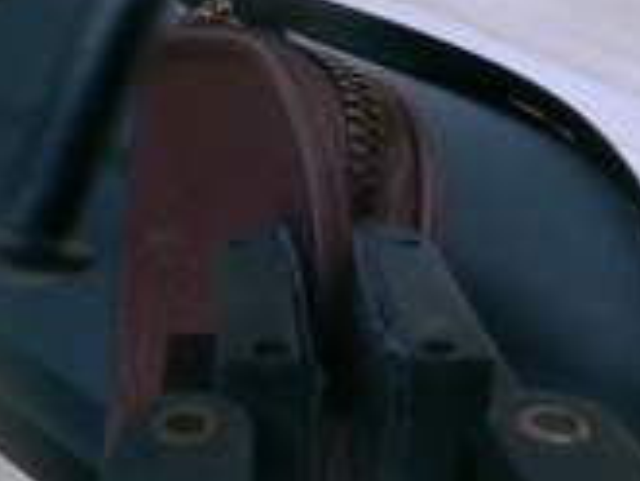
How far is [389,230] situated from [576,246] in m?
0.116

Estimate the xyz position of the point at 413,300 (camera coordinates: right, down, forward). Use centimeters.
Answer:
(0.9, 0.6, 8.9)

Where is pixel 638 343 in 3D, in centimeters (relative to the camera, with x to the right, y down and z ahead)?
(7.6, 2.5, 21.0)

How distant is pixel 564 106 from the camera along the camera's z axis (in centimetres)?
20.5

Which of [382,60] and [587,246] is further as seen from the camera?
[382,60]

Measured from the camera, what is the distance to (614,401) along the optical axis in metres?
0.210

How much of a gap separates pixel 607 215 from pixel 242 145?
11.9 cm

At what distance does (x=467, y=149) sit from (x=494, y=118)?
11 millimetres

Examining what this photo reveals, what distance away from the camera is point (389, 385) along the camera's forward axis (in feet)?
0.271

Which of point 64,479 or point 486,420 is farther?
point 64,479

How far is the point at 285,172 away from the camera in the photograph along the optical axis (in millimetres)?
122

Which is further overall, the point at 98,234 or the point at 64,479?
the point at 98,234

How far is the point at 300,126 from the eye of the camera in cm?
12.2

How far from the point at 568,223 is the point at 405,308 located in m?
0.142

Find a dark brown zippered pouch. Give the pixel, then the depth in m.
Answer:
(238, 172), 0.131 m

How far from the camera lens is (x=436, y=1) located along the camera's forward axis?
24.3 centimetres

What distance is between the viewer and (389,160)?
0.477ft

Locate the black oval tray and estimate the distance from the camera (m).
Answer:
(587, 257), 0.216 m

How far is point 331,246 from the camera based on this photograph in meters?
0.115
